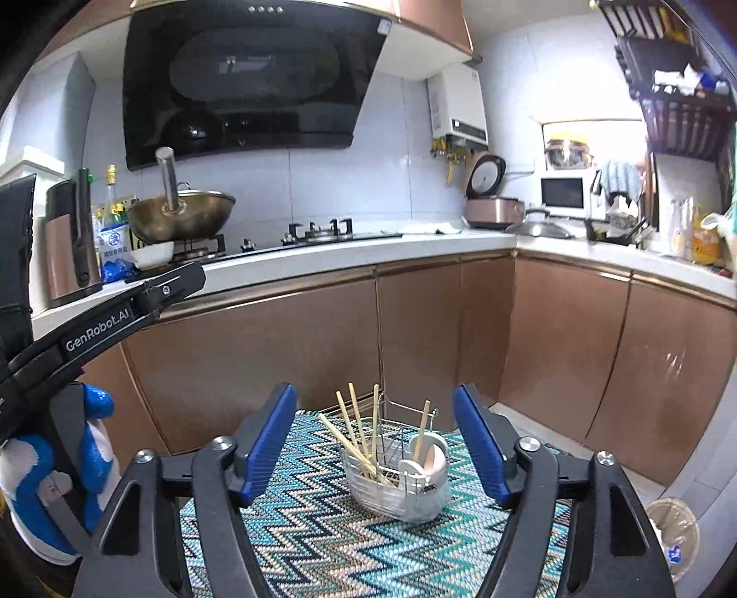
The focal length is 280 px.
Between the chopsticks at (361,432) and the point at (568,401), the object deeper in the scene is the point at (568,401).
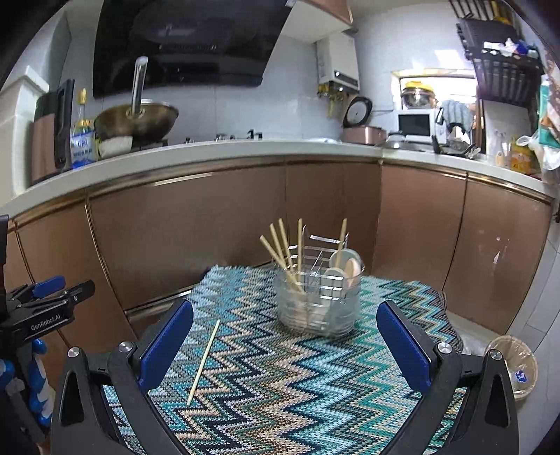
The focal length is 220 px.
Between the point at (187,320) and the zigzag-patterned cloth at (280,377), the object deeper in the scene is the zigzag-patterned cloth at (280,377).
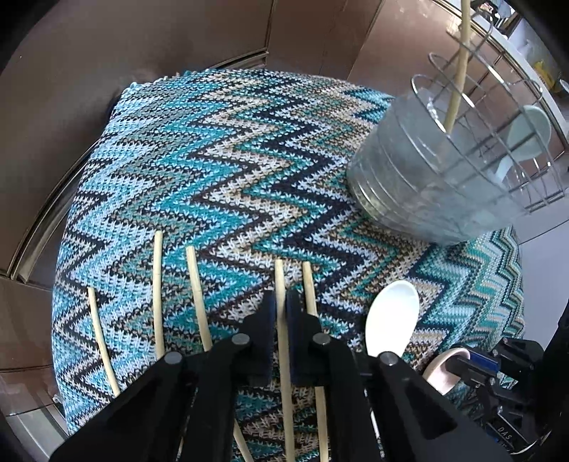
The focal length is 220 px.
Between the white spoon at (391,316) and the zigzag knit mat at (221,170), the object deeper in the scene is the zigzag knit mat.
